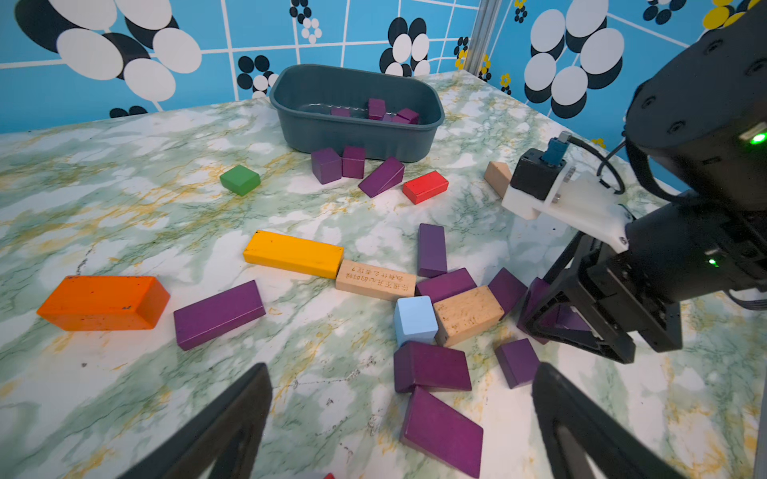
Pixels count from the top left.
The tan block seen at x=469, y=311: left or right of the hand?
Right.
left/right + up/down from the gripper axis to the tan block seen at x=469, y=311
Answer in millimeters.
65 millimeters to the right / 82 millimeters down.
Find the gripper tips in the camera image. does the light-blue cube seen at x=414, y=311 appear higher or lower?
Higher.
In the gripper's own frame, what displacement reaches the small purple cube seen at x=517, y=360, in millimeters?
103 millimeters to the right / 112 millimeters down / 93 millimeters forward.
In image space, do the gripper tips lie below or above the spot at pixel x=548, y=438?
Above.
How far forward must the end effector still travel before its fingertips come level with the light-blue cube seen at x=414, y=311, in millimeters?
About 109 millimeters.
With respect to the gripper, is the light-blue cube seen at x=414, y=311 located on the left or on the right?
Right.
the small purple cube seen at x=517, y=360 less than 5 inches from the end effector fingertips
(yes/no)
No.
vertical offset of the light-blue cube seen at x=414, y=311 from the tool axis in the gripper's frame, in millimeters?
76 millimeters down.
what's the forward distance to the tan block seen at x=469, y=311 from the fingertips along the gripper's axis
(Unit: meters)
About 0.116 meters.
